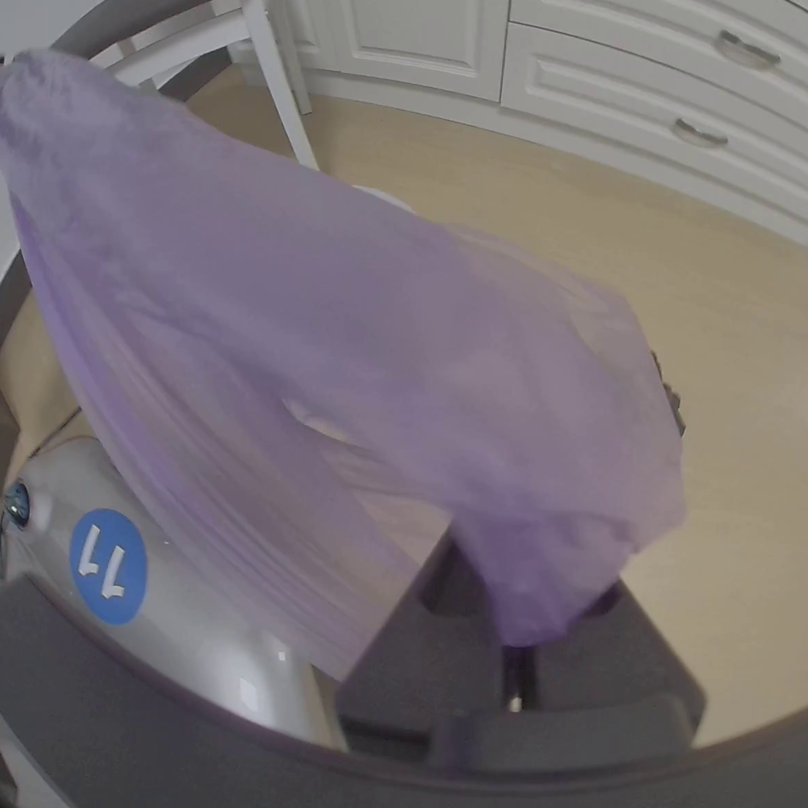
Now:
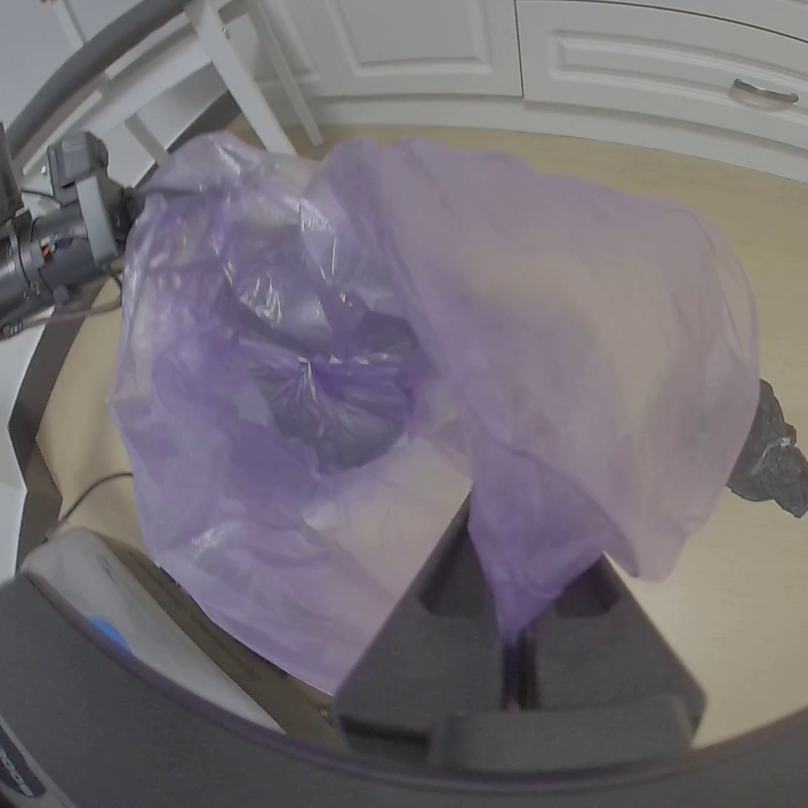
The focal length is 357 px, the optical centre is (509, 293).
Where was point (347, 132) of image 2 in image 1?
[336, 108]
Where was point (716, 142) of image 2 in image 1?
[655, 166]
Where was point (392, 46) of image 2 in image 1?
[393, 38]
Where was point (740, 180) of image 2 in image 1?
[671, 200]
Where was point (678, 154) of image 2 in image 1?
[623, 171]
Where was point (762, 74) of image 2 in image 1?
[701, 118]
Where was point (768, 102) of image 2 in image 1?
[703, 141]
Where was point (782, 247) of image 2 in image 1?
[695, 259]
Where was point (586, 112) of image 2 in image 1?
[551, 124]
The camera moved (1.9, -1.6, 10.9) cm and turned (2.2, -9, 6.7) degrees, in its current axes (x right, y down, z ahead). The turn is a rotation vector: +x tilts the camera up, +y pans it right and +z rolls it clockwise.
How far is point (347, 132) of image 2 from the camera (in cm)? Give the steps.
In image 1: (336, 108)
Lens distortion: too large to triangulate
Depth by eye ~ 74.9 cm
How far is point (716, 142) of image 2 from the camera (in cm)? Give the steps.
In image 1: (655, 166)
Lens distortion: too large to triangulate
Depth by eye ~ 55.5 cm
